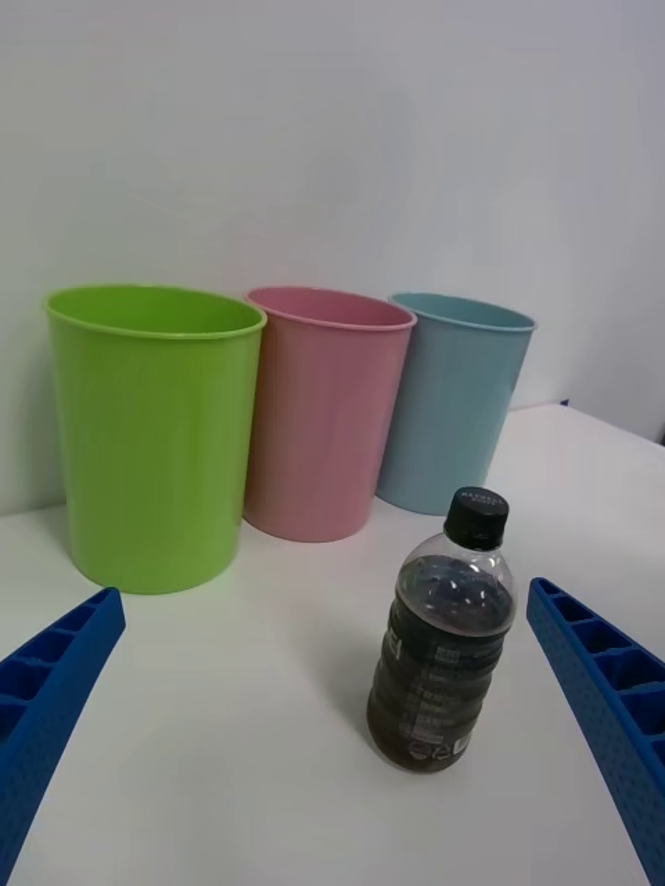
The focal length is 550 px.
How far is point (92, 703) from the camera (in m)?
0.351
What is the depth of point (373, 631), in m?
0.441
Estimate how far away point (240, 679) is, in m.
0.384
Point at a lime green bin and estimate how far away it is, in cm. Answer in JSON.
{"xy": [155, 413], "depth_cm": 37.5}
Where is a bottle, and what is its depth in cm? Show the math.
Location: (450, 611)
Opposite edges: (390, 615), (502, 642)
Size in the image = √((502 - 390)² + (642 - 615)²) = 115 px
Real size ≈ 6.3 cm
Distance from the camera = focal length × real size / size in the image = 550 × 6.3 / 115 = 30.1 cm
